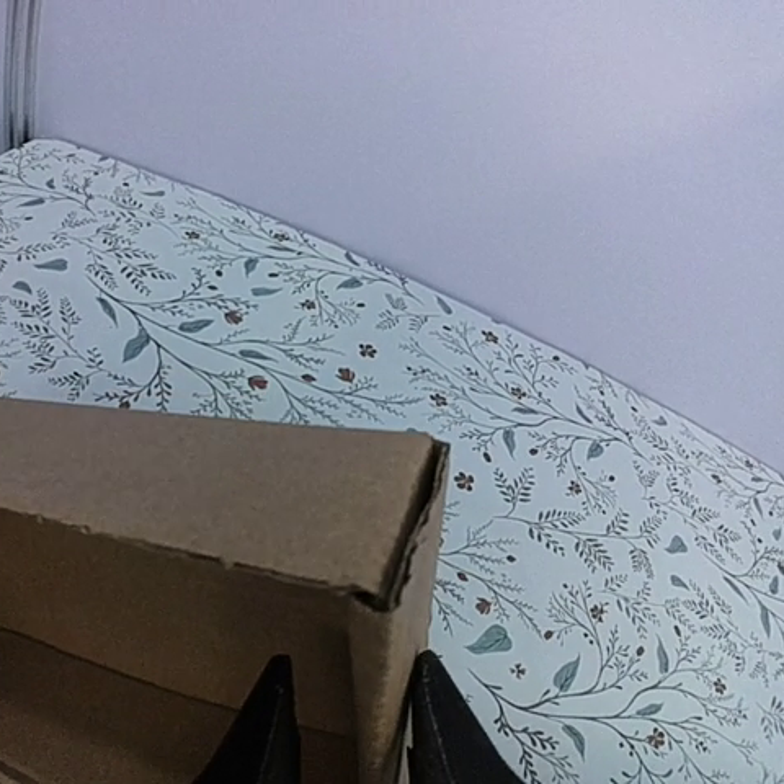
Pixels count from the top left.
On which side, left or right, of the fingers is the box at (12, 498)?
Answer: left
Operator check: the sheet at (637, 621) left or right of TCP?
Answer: right
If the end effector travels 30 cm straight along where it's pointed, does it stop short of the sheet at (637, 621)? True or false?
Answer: false
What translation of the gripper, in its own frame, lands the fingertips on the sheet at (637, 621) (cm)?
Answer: right 22.3 cm, then down 22.2 cm, then forward 18.7 cm
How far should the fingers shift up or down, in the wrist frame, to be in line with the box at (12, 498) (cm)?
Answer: up 3.6 cm
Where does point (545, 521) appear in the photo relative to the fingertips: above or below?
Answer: above
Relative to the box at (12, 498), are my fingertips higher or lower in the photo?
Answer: lower
